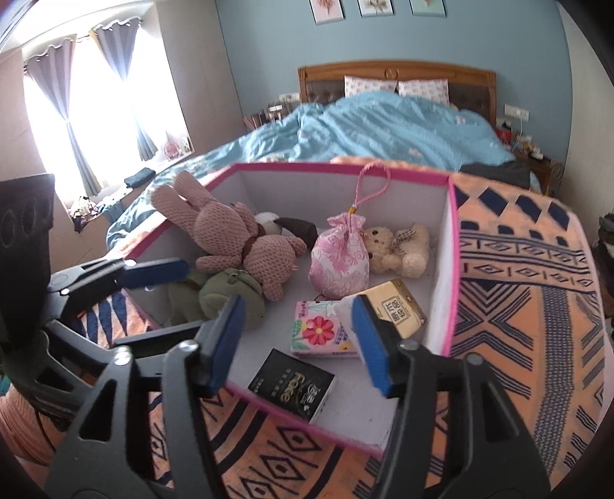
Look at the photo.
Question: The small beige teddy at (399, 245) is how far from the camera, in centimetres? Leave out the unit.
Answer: 24.2

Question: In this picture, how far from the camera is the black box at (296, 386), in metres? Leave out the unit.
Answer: 0.169

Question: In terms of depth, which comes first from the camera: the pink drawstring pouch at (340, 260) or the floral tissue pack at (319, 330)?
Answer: floral tissue pack

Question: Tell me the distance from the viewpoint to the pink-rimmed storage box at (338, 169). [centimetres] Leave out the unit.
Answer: 26.2

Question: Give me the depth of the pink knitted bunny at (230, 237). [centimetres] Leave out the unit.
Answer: 23.7

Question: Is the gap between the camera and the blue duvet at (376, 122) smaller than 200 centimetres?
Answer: yes

